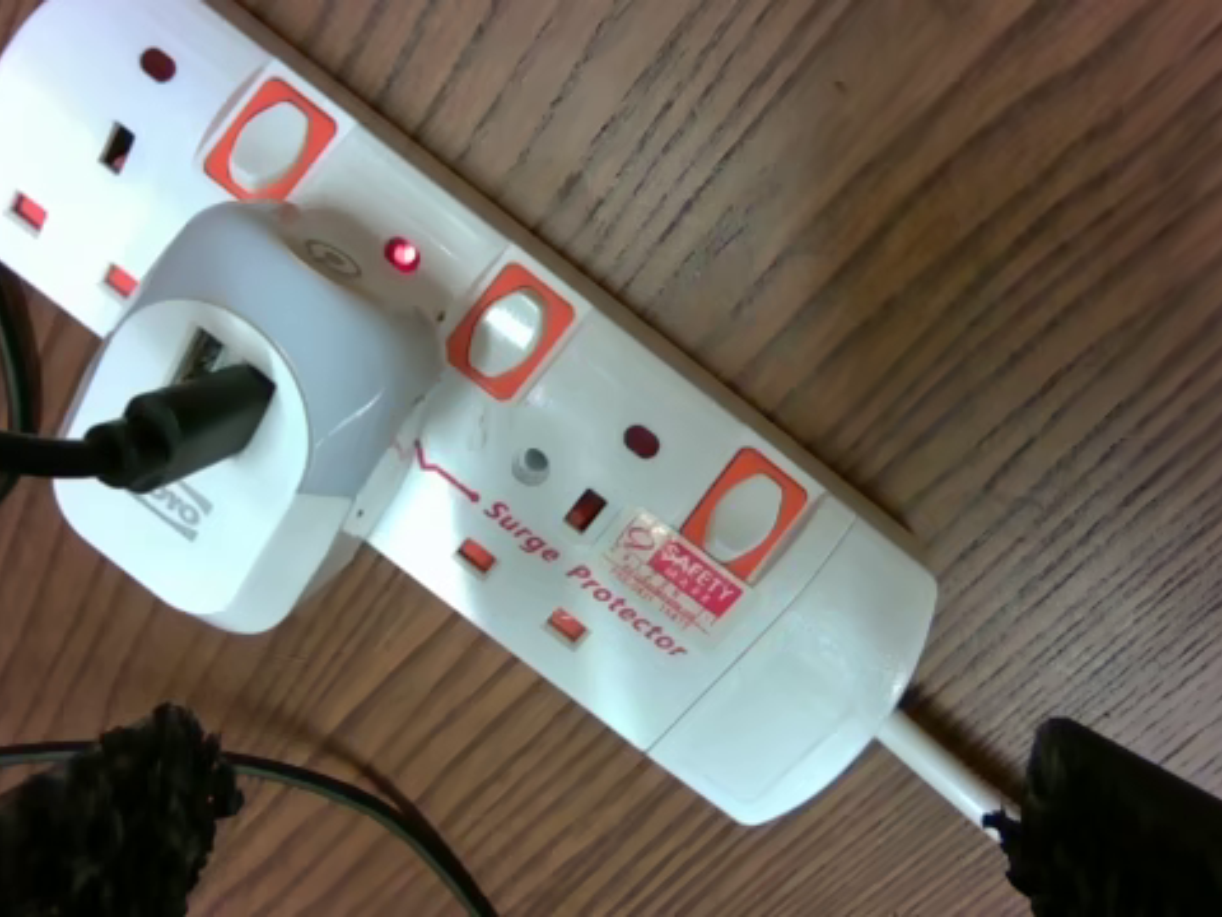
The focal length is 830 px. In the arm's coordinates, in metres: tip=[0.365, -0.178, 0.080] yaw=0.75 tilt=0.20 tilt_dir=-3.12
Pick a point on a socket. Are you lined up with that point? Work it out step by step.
Socket: pixel (660, 548)
Where the gripper would land: (678, 546)
Gap right in the picture ≈ -0.004 m
Gap up in the picture ≈ -0.001 m
Picture right, in the arm's axes = (cos(yaw), sin(yaw)) = (cos(0.75), sin(0.75)) = (0.732, 0.682)
Picture up, in the arm's axes = (-sin(yaw), cos(yaw)) = (-0.682, 0.732)
Move = gap right · picture right + gap up · picture up = -0.004 · (0.732, 0.682) + (-0.001) · (-0.682, 0.732) = (-0.002, -0.003) m
New position = tip + move = (0.365, -0.178) + (-0.002, -0.003) = (0.363, -0.181) m
Length of the move = √((-0.002)² + (-0.003)²) = 0.004 m
Lined up (within 0.02 m)? 0.004 < 0.02, so yes
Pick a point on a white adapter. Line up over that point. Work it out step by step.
White adapter: pixel (283, 531)
Where the gripper would land: (678, 546)
Gap right in the picture ≈ -0.061 m
Gap up in the picture ≈ 0.011 m
Picture right, in the arm's axes = (cos(yaw), sin(yaw)) = (cos(0.75), sin(0.75)) = (0.732, 0.682)
Picture up, in the arm's axes = (-sin(yaw), cos(yaw)) = (-0.682, 0.732)
Move = gap right · picture right + gap up · picture up = -0.061 · (0.732, 0.682) + 0.011 · (-0.682, 0.732) = (-0.052, -0.034) m
New position = tip + move = (0.365, -0.178) + (-0.052, -0.034) = (0.313, -0.212) m
Length of the move = √((-0.052)² + (-0.034)²) = 0.062 m
Lined up to begin with (within 0.02 m)? 0.062 ≥ 0.02, so no
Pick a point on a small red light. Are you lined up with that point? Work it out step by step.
Small red light: pixel (406, 258)
Where the gripper would land: (678, 546)
Gap right in the picture ≈ -0.051 m
Gap up in the picture ≈ 0.051 m
Picture right, in the arm's axes = (cos(yaw), sin(yaw)) = (cos(0.75), sin(0.75)) = (0.732, 0.682)
Picture up, in the arm's axes = (-sin(yaw), cos(yaw)) = (-0.682, 0.732)
Move = gap right · picture right + gap up · picture up = -0.051 · (0.732, 0.682) + 0.051 · (-0.682, 0.732) = (-0.072, 0.003) m
New position = tip + move = (0.365, -0.178) + (-0.072, 0.003) = (0.293, -0.175) m
Length of the move = √((-0.072)² + 0.003²) = 0.072 m
Lined up (within 0.02 m)? 0.072 ≥ 0.02, so no
